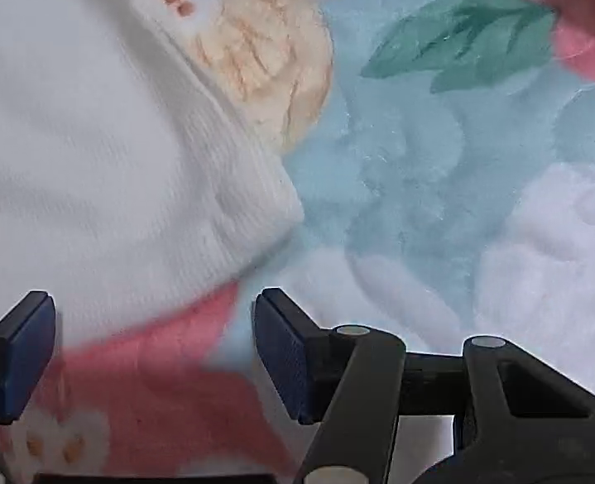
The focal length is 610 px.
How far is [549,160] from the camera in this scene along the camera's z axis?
6.24 inches

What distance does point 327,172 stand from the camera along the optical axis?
176mm

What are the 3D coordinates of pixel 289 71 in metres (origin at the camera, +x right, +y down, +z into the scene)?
(-0.002, -0.053, 0.190)

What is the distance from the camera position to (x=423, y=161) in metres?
0.17

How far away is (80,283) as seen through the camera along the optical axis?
0.588 ft

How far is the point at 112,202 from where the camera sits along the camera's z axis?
18.5 cm

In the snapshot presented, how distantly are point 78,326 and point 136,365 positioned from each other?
2.3cm

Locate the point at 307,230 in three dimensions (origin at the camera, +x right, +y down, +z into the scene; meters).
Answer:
(0.003, -0.003, 0.172)

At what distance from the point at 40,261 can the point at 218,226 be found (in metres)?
0.06

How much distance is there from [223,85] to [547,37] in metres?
0.10

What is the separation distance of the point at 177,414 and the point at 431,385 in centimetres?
8.9

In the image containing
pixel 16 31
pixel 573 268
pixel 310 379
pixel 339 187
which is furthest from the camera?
pixel 16 31

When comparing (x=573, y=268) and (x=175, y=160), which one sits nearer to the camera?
(x=573, y=268)

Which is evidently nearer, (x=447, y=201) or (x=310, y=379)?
(x=310, y=379)

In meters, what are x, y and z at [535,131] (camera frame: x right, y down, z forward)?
(0.067, -0.028, 0.162)

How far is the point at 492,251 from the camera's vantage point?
15.6cm

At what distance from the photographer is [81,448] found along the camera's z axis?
6.53 inches

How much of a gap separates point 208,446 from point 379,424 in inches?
3.73

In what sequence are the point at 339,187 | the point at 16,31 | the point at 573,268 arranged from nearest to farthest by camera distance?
1. the point at 573,268
2. the point at 339,187
3. the point at 16,31

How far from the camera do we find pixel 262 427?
157 mm

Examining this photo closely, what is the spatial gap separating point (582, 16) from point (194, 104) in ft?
0.41

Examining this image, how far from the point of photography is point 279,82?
19.0cm

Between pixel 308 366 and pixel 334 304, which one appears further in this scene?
pixel 334 304
